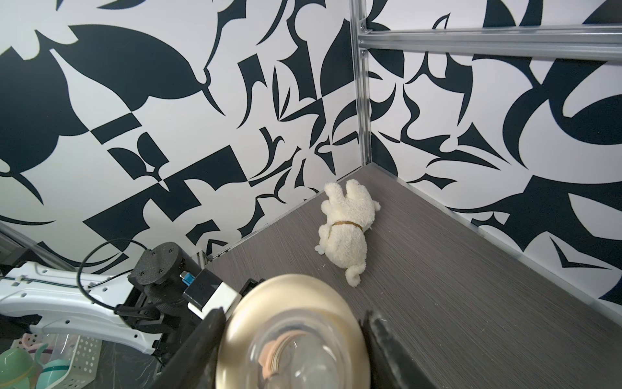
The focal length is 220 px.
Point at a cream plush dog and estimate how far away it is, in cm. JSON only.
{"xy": [351, 209], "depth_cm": 60.1}
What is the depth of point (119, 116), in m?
0.503
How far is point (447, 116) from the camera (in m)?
0.537
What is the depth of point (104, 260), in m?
0.654
